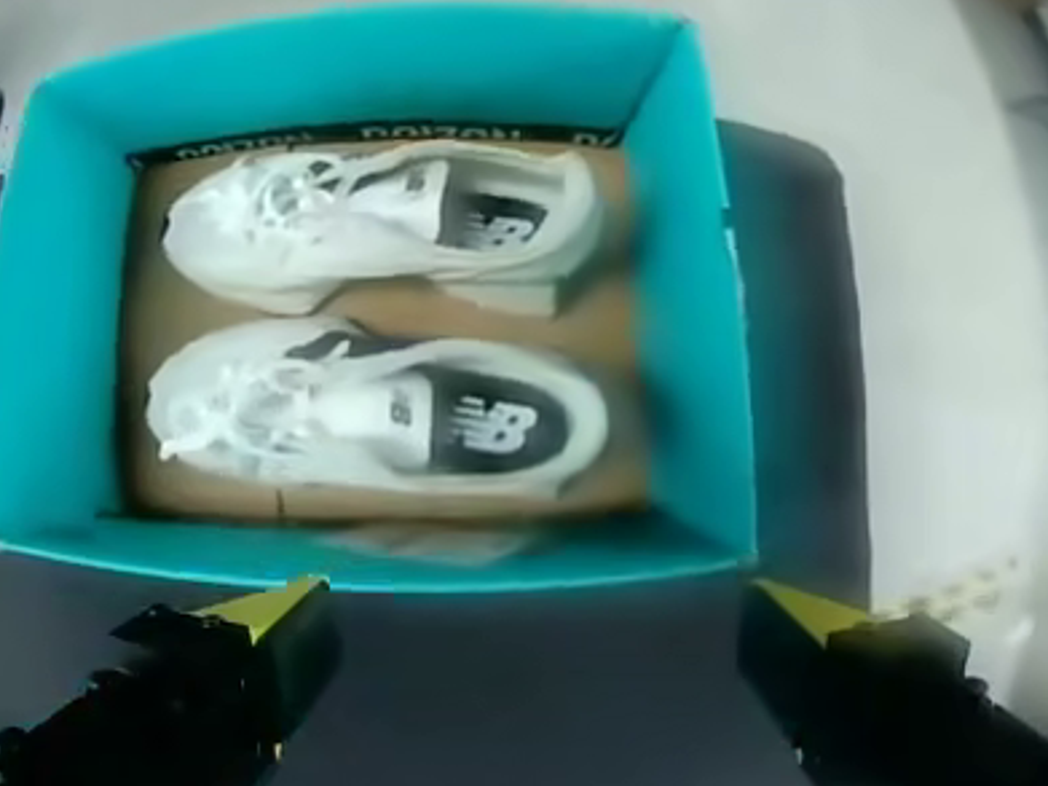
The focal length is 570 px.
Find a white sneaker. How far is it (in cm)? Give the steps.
Pixel: (277, 403)
Opposite edges: (375, 488), (381, 340)
Size in the image = √((381 - 375)² + (488 - 340)²) = 148 px
Actual size ≈ 7.6 cm
Depth = focal length × actual size / size in the image = 570 × 7.6 / 148 = 29.3 cm
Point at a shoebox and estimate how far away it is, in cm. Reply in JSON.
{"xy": [478, 71], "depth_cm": 29.8}
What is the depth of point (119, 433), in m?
0.332
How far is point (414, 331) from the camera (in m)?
0.371
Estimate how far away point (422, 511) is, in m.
0.363
